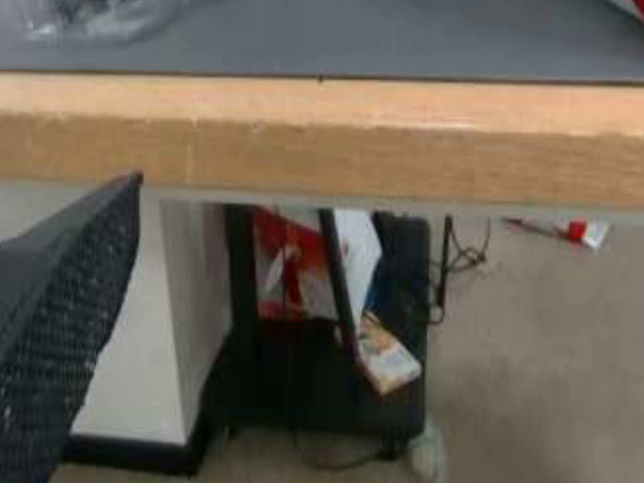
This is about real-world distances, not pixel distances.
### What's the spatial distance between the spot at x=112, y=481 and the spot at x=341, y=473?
42 cm

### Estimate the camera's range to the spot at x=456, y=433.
125 cm

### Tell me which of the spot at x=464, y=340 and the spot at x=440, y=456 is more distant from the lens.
the spot at x=464, y=340

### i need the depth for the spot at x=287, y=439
126 cm

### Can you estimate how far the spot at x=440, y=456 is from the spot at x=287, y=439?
29 cm

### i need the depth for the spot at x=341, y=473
119 cm

